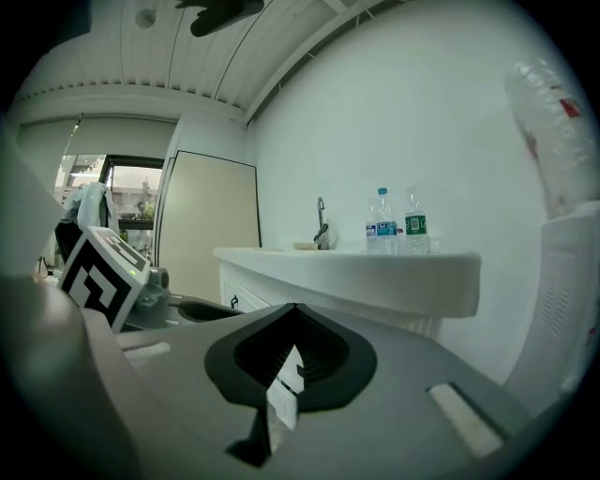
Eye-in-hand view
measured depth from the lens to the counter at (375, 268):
5 in
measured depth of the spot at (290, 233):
42 in
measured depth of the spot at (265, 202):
55 in
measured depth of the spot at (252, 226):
57 in
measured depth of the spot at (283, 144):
47 in
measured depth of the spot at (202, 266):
42 in
